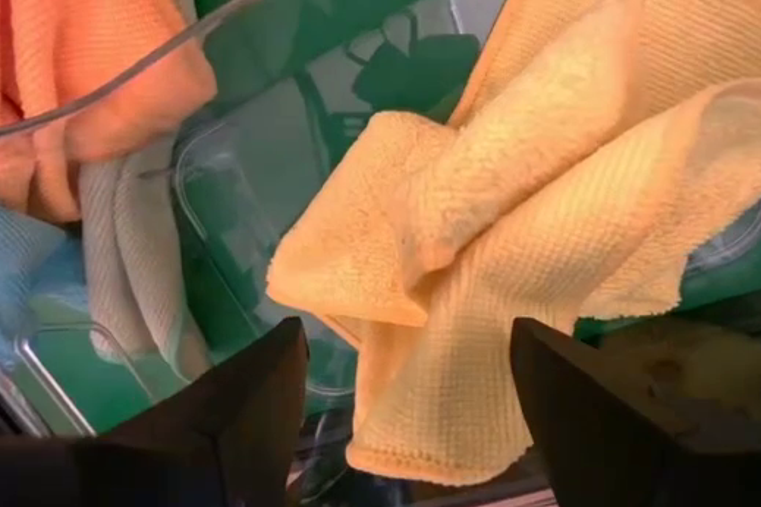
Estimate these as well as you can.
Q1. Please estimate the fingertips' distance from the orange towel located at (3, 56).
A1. 0.153 m

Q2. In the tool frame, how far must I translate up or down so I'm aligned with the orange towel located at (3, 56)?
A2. 0.065 m up

